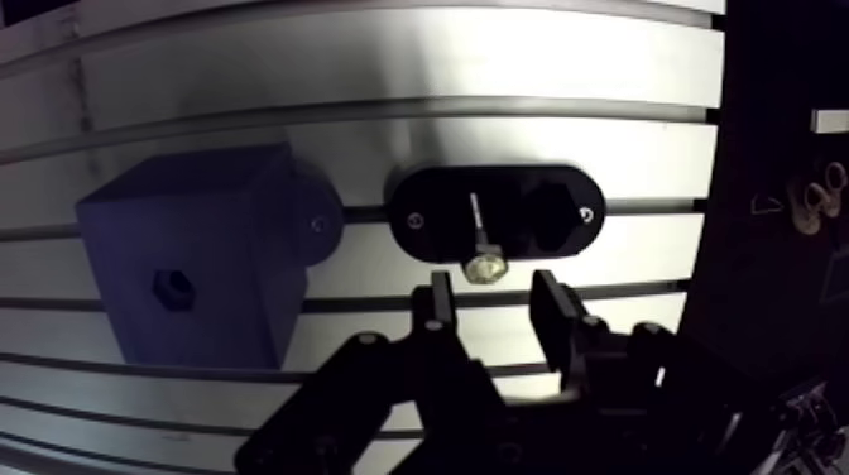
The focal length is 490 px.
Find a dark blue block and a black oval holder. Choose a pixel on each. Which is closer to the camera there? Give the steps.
Dark blue block: at (215, 215), depth ≈ 15.6 cm
Black oval holder: at (550, 215), depth ≈ 19.6 cm
Compare the depths: 15.6 < 19.6
Closer to the camera: dark blue block
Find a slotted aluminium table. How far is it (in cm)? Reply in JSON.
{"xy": [380, 58], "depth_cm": 20.0}
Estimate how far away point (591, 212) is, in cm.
21.8
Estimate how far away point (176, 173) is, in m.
0.180
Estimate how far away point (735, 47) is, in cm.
107.7
